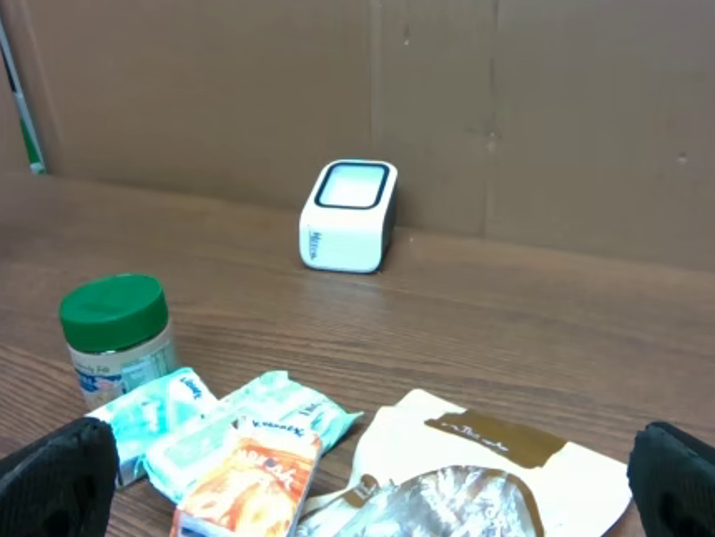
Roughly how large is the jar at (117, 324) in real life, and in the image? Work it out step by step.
Actual span ≈ 8.0 cm
Endpoints: (103, 278), (136, 386)
Apparent span = √((136 − 103)² + (386 − 278)²) = 113 px
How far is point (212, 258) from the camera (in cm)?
61.2
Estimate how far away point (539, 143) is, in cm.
58.4
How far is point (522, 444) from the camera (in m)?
0.319
